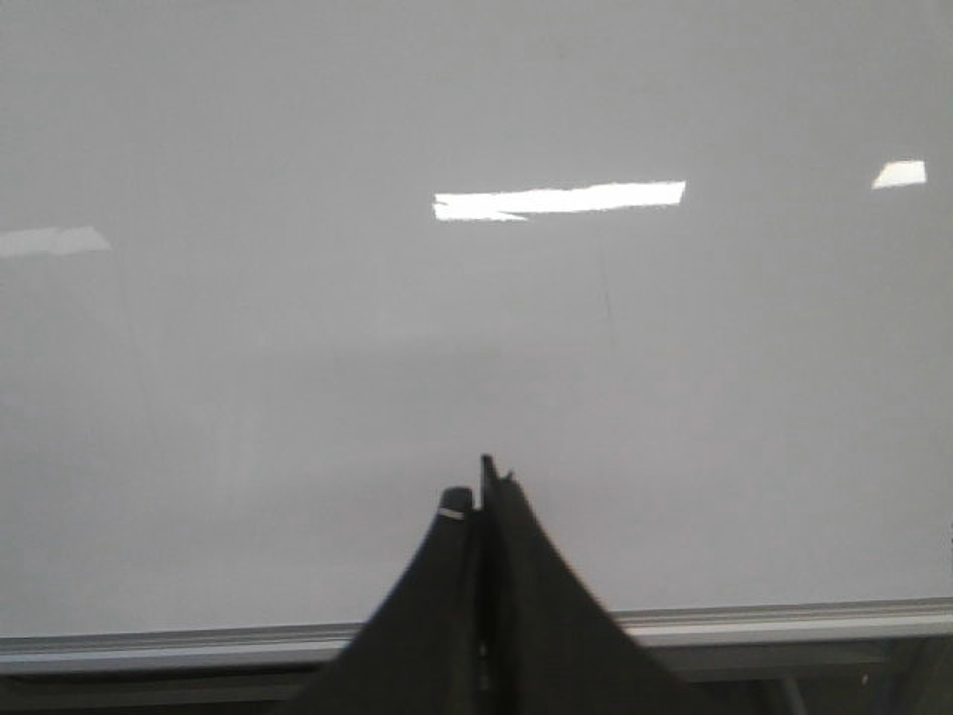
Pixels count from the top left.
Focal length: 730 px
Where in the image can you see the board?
(300, 374)
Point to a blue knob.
I'd need a view that shows the blue knob, and this one doesn't.
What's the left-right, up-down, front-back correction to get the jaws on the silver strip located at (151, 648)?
0.17 meters left, 0.21 meters down and 0.20 meters forward in the hand's frame.
